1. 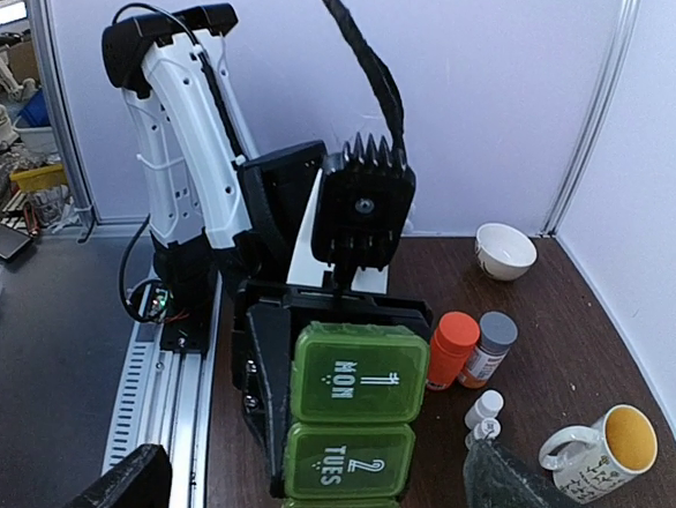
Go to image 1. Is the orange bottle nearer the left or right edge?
Right
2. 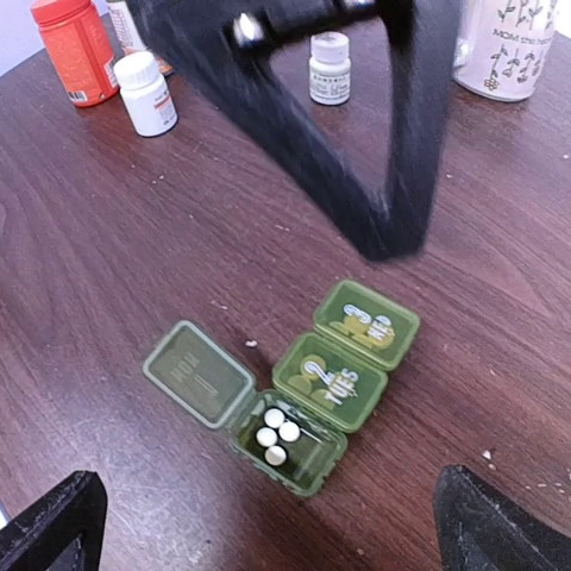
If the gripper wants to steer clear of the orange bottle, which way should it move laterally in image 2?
Right
